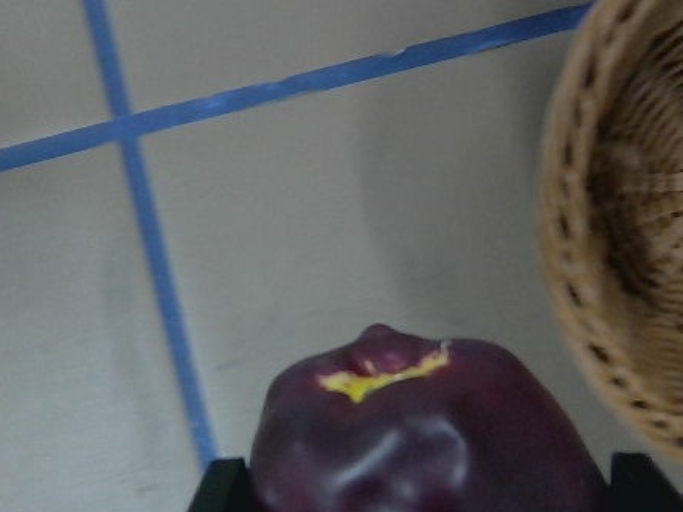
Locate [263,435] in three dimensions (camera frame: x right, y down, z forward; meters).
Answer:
(-0.016, 0.037, 0.151)

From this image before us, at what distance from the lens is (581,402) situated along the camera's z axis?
33.6cm

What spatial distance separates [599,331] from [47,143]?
248 mm

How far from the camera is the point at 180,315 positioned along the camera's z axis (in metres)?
0.34

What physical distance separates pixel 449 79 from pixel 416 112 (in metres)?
0.02

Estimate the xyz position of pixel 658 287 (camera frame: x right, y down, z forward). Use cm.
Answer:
(14.2, 1.4, 31.7)

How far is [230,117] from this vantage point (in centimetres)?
32.3

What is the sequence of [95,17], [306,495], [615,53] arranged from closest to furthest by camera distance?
[306,495] → [615,53] → [95,17]

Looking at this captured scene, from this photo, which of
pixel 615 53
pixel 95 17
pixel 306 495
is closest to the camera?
pixel 306 495

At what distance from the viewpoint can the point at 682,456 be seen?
0.27 m

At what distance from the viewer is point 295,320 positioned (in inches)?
13.21

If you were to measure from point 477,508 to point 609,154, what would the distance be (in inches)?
8.75

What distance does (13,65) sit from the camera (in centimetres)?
32.3

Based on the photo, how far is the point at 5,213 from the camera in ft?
1.09

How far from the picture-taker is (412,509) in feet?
0.43

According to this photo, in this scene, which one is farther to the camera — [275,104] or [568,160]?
[275,104]

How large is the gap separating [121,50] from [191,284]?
109 mm

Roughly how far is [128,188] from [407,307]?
5.44 inches

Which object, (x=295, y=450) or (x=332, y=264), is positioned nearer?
(x=295, y=450)

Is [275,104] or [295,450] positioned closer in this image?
[295,450]

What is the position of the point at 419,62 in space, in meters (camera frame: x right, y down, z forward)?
(0.035, -0.086, 0.316)

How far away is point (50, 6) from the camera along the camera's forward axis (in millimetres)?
318

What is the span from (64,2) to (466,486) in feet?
0.92
